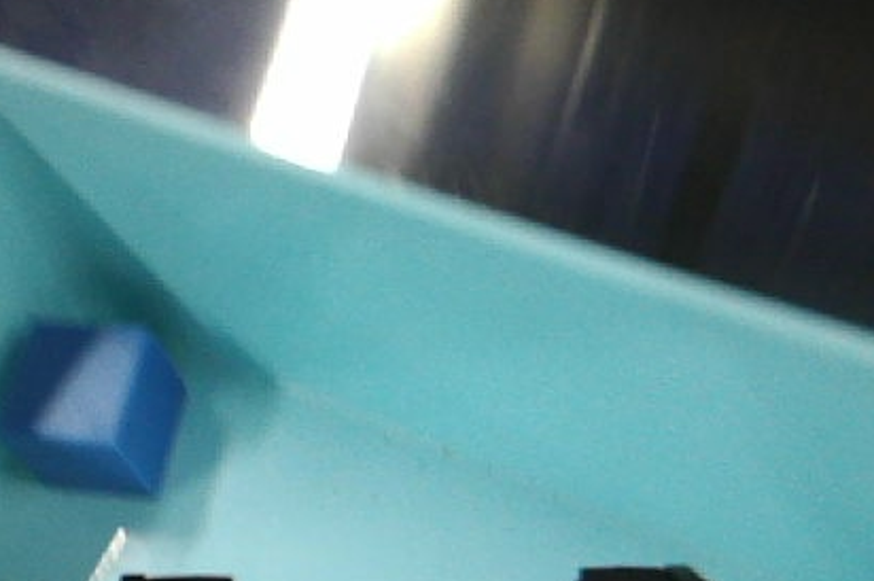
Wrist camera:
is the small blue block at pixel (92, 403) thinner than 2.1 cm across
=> no
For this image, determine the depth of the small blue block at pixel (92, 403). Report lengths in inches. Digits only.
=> 11.1
